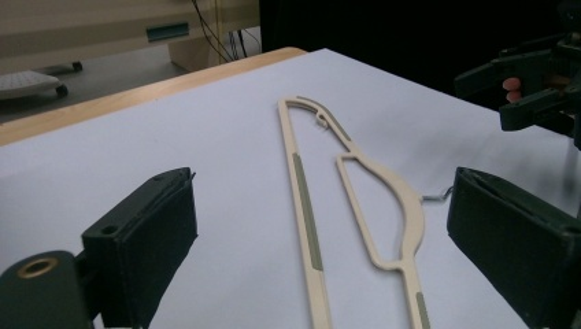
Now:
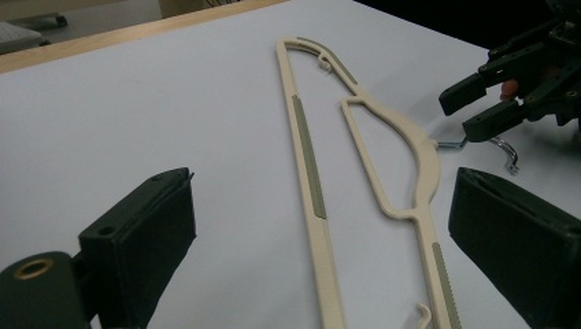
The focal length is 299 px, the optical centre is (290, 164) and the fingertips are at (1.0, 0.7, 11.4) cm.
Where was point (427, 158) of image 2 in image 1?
[413, 211]
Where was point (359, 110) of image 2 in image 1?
[352, 165]
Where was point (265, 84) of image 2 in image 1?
[268, 141]
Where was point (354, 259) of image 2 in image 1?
[347, 308]
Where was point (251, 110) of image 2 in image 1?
[256, 167]
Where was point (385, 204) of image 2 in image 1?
[375, 256]
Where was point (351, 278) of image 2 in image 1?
[344, 326]
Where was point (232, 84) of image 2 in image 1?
[238, 141]
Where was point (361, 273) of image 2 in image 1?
[353, 321]
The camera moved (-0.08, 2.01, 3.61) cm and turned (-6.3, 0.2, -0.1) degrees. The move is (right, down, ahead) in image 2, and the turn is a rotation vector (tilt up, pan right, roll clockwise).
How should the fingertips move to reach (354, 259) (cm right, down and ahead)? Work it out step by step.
Match in image 1: (347, 308)
Lens distortion: small
With the camera's turn undone = (347, 308) rotated by (6.3, -0.2, 0.1) degrees = (343, 269)
Parallax in x = 343 − 354 = -11 px
Pixels from centre = 343 − 290 = 53 px
Depth = (focal length × move right − pixels from centre × move ahead) ÷ parallax = (299 × (-0.08) − 53 × 3.61) ÷ (-11) = (-23.92 − 191.33) ÷ (-11) = -215.25 ÷ (-11) = 19.6 cm
Right of the camera = (x − centre x) × depth ÷ focal length = (354 − 290) × 19.6 ÷ 299 = 4.2 cm
Down from the camera = (y − centre y) × depth ÷ focal length = (259 − 164) × 19.6 ÷ 299 = 6.2 cm
From the fingertips = (right, down, depth) − fingertips = (4.2, 6.2, 19.6) − (1.0, 0.7, 11.4) = (3.2, 5.5, 8.2) cm
Between the fingers? no
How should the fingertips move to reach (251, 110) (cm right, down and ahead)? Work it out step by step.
Match in image 1: (256, 167)
Lens distortion: small
With the camera's turn undone = (256, 167) rotated by (6.3, -0.2, 0.1) degrees = (255, 134)
Parallax in y = 134 − 110 = 24 px
Pixels from centre = 134 − 164 = -30 px
Depth = (focal length × move down − pixels from centre × move ahead) ÷ parallax = (299 × 2.01 − (-30) × 3.61) ÷ 24 = (600.99 − (-108.3)) ÷ 24 = 709.29 ÷ 24 = 29.6 cm
Right of the camera = (x − centre x) × depth ÷ focal length = (251 − 290) × 29.6 ÷ 299 = -3.9 cm
Down from the camera = (y − centre y) × depth ÷ focal length = (110 − 164) × 29.6 ÷ 299 = -5.3 cm
From the fingertips = (right, down, depth) − fingertips = (-3.9, -5.3, 29.6) − (1.0, 0.7, 11.4) = (-4.9, -6.0, 18.2) cm
Between the fingers? no
